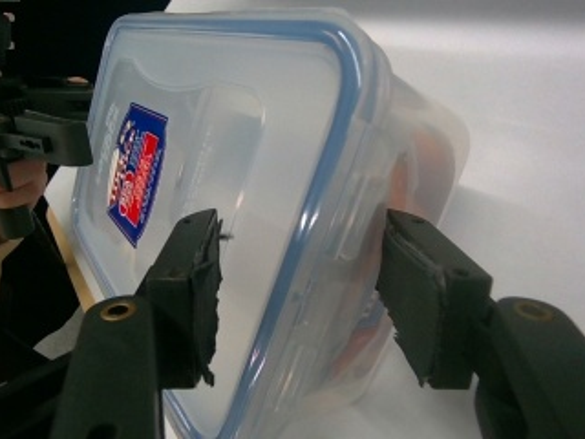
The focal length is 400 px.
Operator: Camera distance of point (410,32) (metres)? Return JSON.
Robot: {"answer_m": 0.215}
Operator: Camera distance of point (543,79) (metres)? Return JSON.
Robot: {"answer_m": 0.162}
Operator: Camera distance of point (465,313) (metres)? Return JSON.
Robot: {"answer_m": 0.073}
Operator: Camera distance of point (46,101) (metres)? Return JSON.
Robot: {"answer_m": 0.253}
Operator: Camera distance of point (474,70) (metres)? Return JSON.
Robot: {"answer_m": 0.182}
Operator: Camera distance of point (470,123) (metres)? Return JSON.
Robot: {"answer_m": 0.173}
